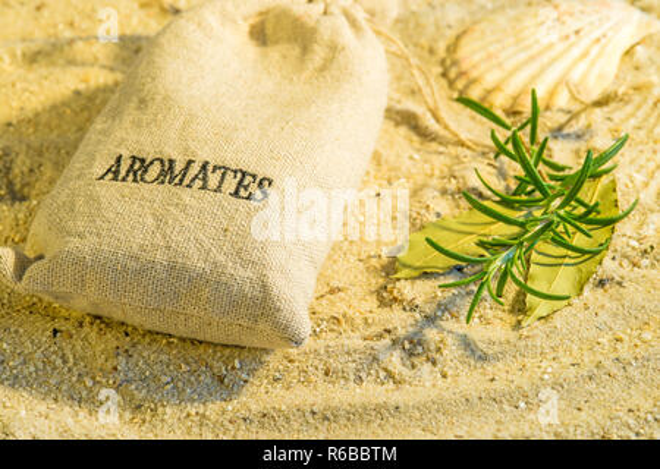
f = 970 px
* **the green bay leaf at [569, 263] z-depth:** 12.1 inches
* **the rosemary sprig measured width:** 1.9 inches
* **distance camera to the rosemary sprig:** 12.4 inches
